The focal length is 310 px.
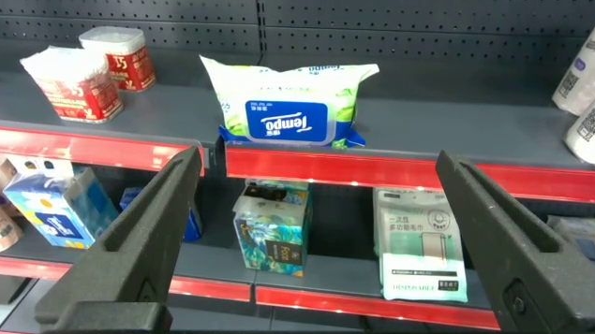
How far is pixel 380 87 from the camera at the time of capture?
0.53m

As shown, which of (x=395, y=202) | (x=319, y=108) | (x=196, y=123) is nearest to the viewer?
(x=319, y=108)

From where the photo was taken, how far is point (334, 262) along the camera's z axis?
72.4 cm

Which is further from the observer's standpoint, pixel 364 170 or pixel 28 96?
pixel 28 96

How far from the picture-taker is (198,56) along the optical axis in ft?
2.03

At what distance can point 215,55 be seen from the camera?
62.2cm

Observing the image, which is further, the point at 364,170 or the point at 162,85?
the point at 162,85

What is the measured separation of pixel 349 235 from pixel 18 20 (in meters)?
0.86

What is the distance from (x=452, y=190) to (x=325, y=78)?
10.02 inches

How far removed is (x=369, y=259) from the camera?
73.3cm

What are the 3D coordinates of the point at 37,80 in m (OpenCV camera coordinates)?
(-0.345, -0.114, 0.412)

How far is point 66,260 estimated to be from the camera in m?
0.74

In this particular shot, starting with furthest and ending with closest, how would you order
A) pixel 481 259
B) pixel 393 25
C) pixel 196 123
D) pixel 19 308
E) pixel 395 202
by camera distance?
pixel 19 308 → pixel 395 202 → pixel 393 25 → pixel 196 123 → pixel 481 259

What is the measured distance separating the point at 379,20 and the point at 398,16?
0.107ft

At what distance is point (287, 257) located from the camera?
2.092ft

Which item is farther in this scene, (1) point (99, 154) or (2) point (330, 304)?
(2) point (330, 304)

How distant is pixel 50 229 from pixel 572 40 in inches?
44.64

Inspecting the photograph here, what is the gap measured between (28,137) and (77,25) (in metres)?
0.32

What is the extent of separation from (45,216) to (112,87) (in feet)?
1.45

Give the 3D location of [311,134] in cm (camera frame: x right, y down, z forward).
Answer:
(1.7, -3.9, 37.8)

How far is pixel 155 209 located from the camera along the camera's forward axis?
9.3cm

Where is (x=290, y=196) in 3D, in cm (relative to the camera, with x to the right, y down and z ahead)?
(-1.5, 6.0, 61.5)

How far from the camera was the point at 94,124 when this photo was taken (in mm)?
437
